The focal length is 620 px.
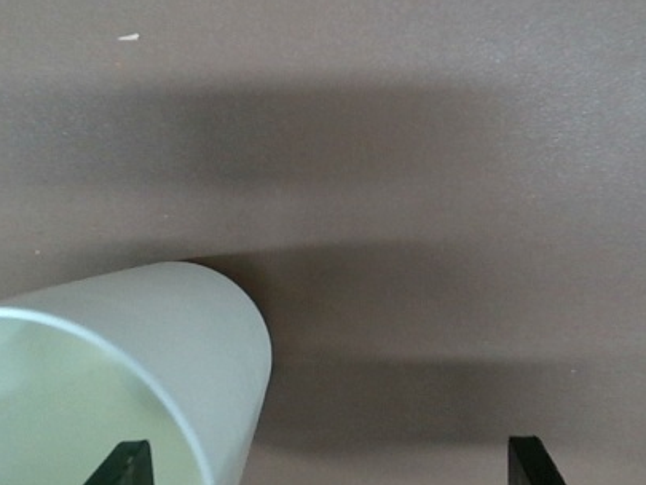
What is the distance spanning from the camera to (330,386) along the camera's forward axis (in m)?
0.192

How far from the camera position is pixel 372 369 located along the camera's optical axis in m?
0.188

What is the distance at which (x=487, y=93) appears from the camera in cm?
16.7

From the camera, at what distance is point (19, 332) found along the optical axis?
164 millimetres

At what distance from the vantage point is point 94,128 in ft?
0.617

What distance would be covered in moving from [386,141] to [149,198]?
0.073 meters

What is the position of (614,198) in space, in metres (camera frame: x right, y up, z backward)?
(0.082, 0.012, -0.167)

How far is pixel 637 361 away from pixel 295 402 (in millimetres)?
103

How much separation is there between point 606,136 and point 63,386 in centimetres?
16.9

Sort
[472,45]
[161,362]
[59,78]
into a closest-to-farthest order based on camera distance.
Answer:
[161,362] < [472,45] < [59,78]

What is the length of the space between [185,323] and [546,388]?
10.8 cm

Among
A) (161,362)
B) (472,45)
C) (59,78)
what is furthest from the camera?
(59,78)

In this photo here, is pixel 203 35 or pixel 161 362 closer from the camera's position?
pixel 161 362

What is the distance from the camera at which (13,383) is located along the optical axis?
6.53 inches

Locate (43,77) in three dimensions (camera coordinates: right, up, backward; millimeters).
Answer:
(-83, 49, -188)

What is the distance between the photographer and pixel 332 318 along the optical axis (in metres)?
0.187

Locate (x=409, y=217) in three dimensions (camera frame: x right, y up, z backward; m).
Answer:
(0.025, 0.007, -0.178)

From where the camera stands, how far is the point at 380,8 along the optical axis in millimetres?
168

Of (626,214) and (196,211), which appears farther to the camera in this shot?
(196,211)

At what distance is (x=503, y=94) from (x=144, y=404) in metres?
0.143

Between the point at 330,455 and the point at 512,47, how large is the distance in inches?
5.28

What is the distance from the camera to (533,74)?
0.538 ft
